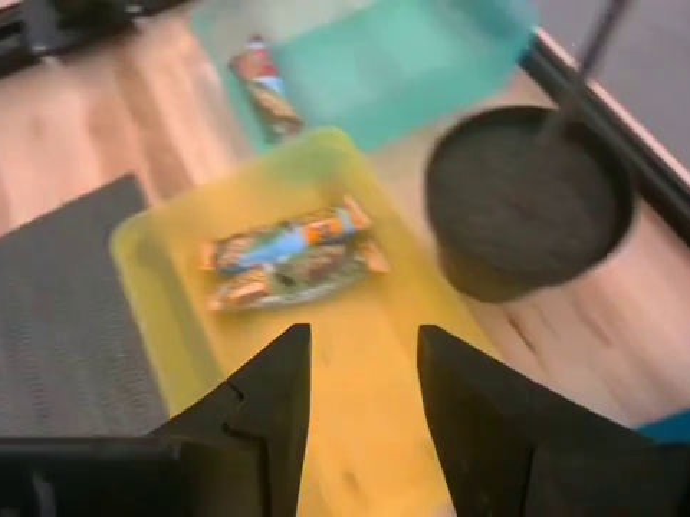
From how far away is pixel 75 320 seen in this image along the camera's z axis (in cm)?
36.7

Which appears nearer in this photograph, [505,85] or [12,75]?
[505,85]

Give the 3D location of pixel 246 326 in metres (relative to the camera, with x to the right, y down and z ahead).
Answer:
(-0.076, 0.053, 0.356)

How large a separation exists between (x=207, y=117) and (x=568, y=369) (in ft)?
1.25

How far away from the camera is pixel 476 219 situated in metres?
0.29

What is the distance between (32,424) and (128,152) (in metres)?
0.25

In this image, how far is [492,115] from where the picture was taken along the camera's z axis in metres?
0.31

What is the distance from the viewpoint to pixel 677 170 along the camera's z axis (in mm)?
376

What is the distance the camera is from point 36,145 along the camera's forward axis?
17.69 inches

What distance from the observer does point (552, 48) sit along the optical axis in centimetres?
43.2

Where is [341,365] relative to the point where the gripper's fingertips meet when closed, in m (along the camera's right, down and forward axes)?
(-0.008, 0.059, 0.232)

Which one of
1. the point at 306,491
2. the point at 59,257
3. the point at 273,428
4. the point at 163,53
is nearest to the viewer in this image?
the point at 273,428

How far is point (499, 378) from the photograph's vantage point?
7.8cm

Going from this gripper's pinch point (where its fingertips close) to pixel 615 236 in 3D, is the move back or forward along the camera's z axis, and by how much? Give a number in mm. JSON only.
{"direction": "forward", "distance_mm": 167}

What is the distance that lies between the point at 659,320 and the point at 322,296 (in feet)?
0.80

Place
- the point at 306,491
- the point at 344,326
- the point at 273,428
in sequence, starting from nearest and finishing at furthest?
the point at 273,428 < the point at 306,491 < the point at 344,326

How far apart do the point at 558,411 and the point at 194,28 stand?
0.55 metres

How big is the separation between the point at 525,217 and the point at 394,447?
6.80 inches

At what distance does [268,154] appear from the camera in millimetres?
338

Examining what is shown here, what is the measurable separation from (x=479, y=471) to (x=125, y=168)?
44.0 centimetres

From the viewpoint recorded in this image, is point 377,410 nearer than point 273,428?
No

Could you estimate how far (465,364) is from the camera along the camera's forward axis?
0.276 feet

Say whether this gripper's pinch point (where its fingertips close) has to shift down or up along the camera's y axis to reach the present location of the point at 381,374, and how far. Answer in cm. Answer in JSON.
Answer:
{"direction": "down", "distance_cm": 6.4}

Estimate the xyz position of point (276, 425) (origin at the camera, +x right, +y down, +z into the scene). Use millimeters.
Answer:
(-10, 23, 64)

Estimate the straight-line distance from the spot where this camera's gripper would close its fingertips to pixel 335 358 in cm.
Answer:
24.0

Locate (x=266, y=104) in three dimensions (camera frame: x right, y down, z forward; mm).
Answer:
(-72, -140, 420)

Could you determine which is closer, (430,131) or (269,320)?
(269,320)
